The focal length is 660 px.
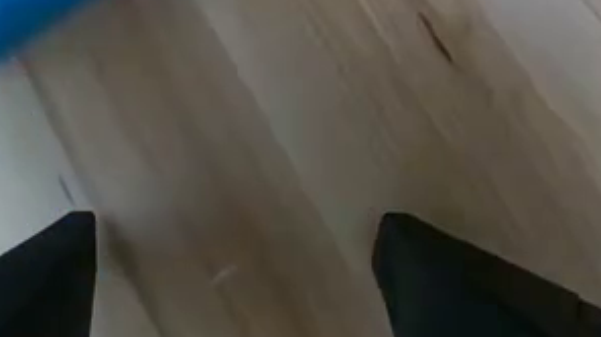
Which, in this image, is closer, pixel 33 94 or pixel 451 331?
pixel 451 331

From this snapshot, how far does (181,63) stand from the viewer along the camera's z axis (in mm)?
115

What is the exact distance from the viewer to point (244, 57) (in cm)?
11.7

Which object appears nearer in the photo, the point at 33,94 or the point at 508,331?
the point at 508,331

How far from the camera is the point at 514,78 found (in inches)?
4.81

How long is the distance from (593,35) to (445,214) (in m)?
0.042

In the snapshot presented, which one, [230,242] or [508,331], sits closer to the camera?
[508,331]

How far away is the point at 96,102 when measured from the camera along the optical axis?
11.3 cm

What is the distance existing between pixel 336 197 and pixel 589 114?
4.6cm

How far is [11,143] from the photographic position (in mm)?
110

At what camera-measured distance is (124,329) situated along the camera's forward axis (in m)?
0.109

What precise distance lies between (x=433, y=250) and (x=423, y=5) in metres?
0.050

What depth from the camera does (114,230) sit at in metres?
0.111

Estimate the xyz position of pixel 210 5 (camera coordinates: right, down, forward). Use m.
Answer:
(-0.017, -0.030, 0.117)

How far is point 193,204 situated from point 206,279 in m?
0.013

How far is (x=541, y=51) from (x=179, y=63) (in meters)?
0.064

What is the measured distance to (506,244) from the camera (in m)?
0.119

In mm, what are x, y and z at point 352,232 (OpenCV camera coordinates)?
(8, 11, 116)

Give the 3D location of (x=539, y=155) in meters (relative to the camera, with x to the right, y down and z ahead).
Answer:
(0.040, -0.003, 0.121)

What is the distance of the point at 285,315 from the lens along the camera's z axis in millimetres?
113
